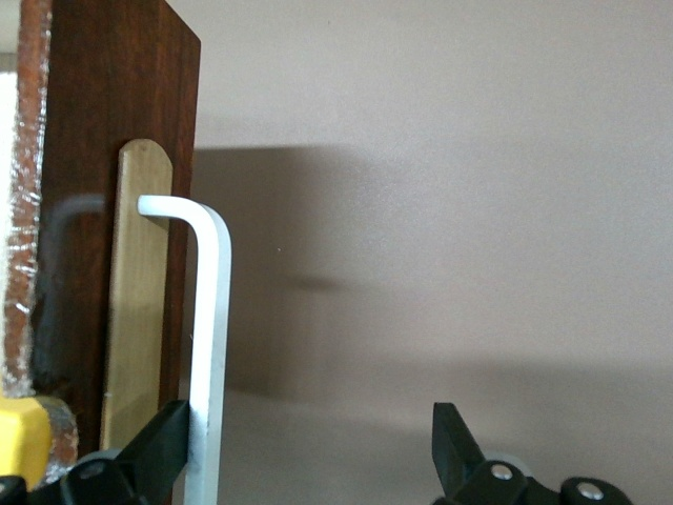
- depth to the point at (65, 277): 121 mm
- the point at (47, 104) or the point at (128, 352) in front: The point at (47, 104)
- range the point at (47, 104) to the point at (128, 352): 83 mm
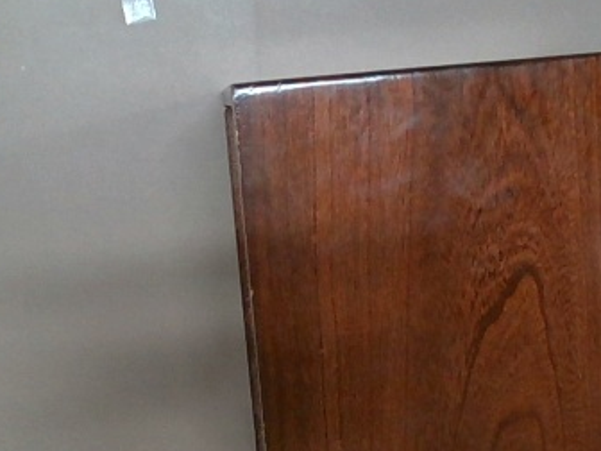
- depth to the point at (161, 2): 543 mm
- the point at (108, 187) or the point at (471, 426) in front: The point at (471, 426)
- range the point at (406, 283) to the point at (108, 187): 283 mm
